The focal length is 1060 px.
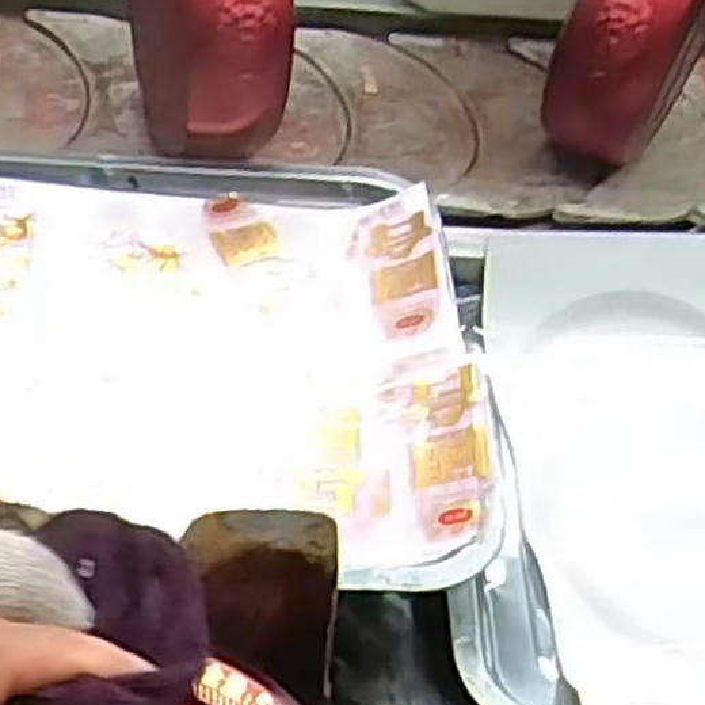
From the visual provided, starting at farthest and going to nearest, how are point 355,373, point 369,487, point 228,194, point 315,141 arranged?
point 315,141 → point 228,194 → point 355,373 → point 369,487

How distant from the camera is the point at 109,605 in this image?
0.252 m

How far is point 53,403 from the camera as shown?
1.437ft

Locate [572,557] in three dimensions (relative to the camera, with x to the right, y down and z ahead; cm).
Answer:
(9.6, 9.0, 46.8)

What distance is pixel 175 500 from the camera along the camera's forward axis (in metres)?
0.413

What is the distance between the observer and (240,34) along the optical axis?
0.514 m

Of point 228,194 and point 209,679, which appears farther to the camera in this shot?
point 228,194

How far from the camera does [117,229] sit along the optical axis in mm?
514

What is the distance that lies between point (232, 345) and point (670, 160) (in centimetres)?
32.7

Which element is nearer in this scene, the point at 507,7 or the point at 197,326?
the point at 197,326

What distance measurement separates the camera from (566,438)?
534 mm

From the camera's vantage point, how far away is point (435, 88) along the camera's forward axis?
0.689m

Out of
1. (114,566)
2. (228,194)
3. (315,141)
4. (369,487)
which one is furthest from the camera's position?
(315,141)

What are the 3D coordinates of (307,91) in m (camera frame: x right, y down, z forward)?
(-0.029, -0.158, 0.668)

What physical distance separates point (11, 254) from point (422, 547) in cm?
24.2

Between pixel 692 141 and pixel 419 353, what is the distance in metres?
0.312

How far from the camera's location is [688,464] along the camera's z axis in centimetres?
53.3

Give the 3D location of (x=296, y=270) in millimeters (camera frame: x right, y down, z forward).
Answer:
(-27, -38, 511)

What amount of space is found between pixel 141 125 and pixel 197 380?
22.3 cm

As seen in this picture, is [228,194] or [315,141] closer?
[228,194]

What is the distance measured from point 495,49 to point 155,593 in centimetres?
55.6

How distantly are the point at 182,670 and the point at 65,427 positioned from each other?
203 mm

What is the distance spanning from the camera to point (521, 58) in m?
0.731
